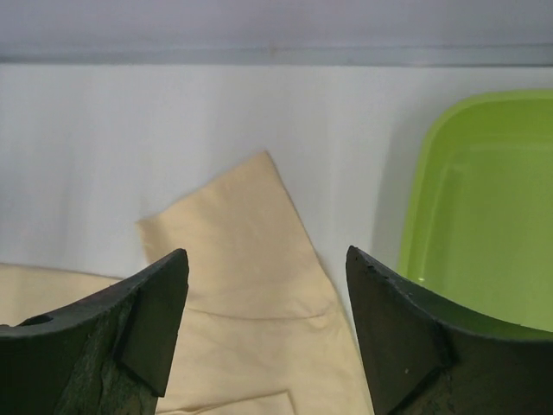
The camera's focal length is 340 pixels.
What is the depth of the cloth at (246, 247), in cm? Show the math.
True span ≈ 26.7 cm
Edges: (237, 167), (263, 395)
Apparent span = √((263 - 237)² + (395 - 167)²) = 229 px
Distance from the camera = focal length · true span / apparent span = 340 · 26.7 / 229 = 39.6 cm
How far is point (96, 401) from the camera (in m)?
0.071
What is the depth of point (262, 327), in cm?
39.1
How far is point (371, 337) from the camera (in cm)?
11.3
